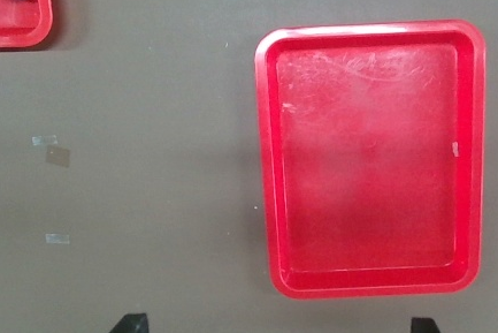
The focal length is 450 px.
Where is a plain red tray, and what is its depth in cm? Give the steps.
Location: (373, 107)
Endpoints: (368, 25), (381, 294)
Span in pixels = √((381 - 368)² + (294 - 25)²) = 269 px
Physical span ≈ 32.8 cm
Depth = focal length · physical span / span in pixels = 450 · 32.8 / 269 = 54.9 cm
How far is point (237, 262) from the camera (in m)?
0.589
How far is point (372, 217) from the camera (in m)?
0.574
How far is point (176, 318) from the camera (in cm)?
60.6
